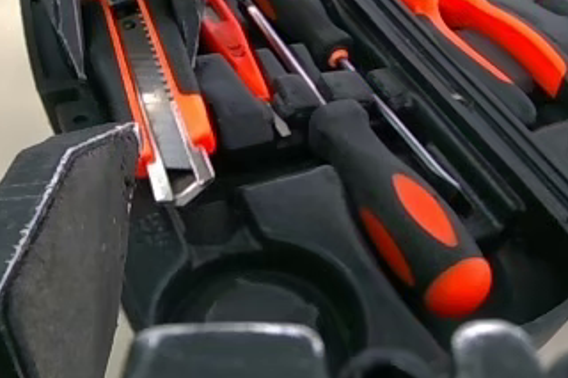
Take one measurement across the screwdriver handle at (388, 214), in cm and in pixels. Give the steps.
Actual size ≈ 2.5 cm
Edge pixels: (366, 230), (429, 186)
Size in pixels = √((429 - 366)² + (230 - 186)²) = 77 px
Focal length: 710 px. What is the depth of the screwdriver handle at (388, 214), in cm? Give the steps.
Depth = focal length × actual size / size in pixels = 710 × 2.5 / 77 = 23.1 cm
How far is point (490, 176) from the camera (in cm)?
25.1
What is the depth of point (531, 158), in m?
0.252
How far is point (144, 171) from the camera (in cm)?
22.1
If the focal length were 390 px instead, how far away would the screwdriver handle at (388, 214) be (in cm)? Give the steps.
Depth = focal length × actual size / size in pixels = 390 × 2.5 / 77 = 12.7 cm
